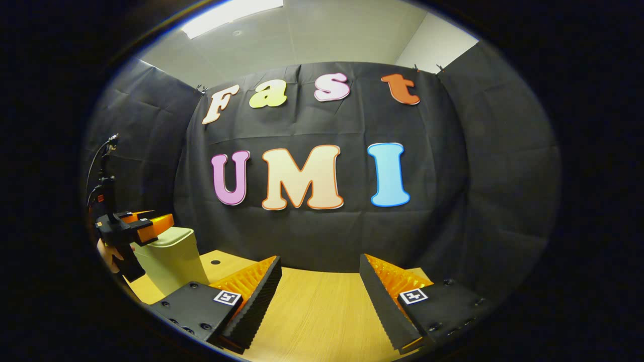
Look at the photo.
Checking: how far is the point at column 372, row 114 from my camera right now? 60.2 centimeters
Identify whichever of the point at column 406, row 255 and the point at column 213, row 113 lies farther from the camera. the point at column 213, row 113
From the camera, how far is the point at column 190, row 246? 35.3 centimeters
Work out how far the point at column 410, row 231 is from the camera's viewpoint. 57.2 centimeters
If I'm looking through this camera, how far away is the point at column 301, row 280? 59.1 centimeters
